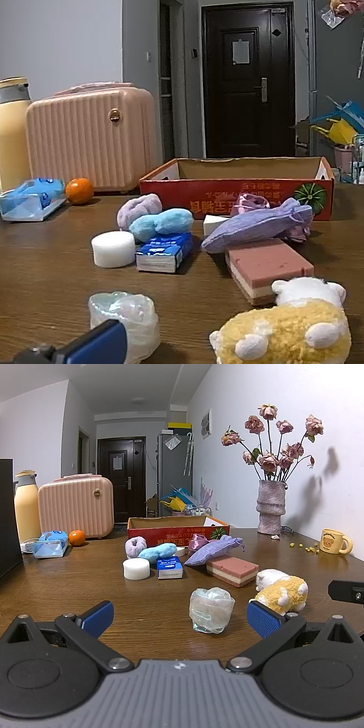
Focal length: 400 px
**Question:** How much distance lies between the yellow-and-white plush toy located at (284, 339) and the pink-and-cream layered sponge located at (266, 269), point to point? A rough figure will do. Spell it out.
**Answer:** one hundred forty-one millimetres

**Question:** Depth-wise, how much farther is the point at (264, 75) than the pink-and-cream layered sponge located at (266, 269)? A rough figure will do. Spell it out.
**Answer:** four thousand five hundred twenty millimetres

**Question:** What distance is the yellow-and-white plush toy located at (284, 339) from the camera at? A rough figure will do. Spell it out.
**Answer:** two hundred fifty-six millimetres

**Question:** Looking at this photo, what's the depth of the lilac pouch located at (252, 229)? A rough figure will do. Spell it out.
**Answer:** four hundred fifty-eight millimetres

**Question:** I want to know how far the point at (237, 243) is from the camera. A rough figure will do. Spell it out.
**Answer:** four hundred sixty-six millimetres

